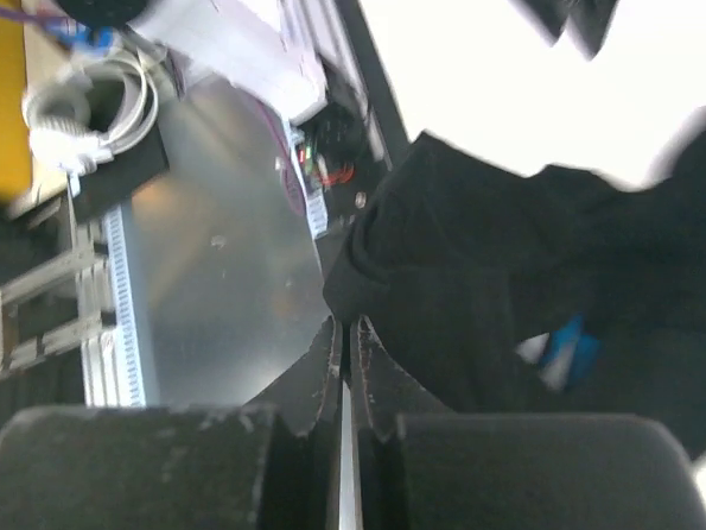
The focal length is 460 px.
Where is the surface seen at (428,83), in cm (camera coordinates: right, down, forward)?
(10.0, -23.7, 60.8)

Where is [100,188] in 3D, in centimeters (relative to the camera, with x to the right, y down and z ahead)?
(-43.9, -13.3, 79.9)

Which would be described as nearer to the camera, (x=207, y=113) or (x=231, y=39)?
(x=231, y=39)

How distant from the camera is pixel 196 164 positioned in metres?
0.746

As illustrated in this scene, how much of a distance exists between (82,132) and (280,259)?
1.394 ft

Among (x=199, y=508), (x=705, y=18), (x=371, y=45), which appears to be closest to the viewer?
(x=199, y=508)

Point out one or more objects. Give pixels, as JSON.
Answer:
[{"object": "small blue tag", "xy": [564, 349]}]

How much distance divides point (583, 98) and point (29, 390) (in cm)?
96.6

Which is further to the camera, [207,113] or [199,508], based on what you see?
[207,113]

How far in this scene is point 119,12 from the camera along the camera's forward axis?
1.022 ft

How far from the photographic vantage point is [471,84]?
1.918ft

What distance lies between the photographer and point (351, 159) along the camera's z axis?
0.614 m

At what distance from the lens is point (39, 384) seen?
79.2 cm

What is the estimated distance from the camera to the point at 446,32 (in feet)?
2.010

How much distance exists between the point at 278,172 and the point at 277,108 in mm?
204

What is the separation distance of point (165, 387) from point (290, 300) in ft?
0.794

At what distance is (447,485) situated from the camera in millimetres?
30

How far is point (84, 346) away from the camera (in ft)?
2.512
